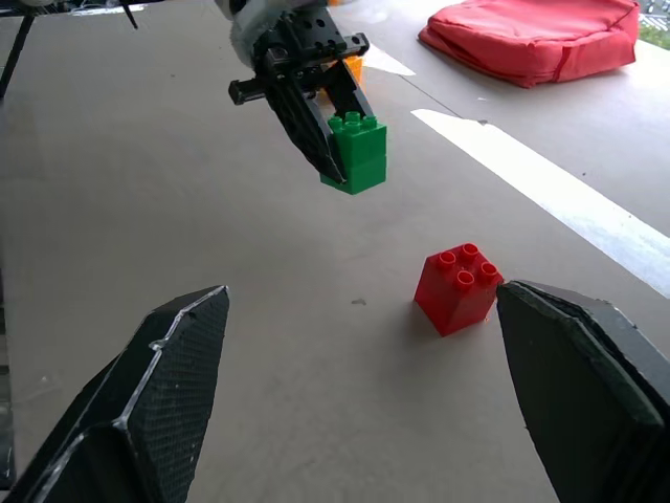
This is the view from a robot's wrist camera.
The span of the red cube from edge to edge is 46mm.
